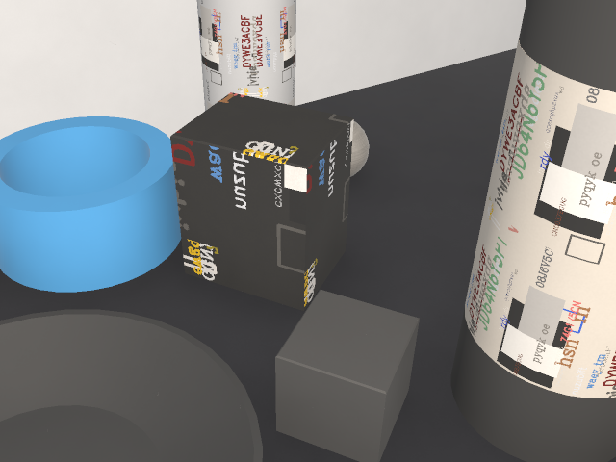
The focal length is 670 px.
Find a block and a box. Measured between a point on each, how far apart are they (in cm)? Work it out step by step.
Block: at (345, 375), depth ≈ 23.7 cm
Box: at (264, 196), depth ≈ 29.9 cm
Difference in the image plane ≈ 7.4 cm
Depth difference = 29.9 − 23.7 = 6.2 cm
Straight-line distance = √(difference in the image plane² + depth difference²) = √(7.4² + 6.2²) = 9.7 cm
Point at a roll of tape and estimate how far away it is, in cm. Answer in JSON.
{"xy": [89, 223], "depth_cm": 31.7}
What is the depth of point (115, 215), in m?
0.321
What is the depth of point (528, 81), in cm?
19.9
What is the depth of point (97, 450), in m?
0.255
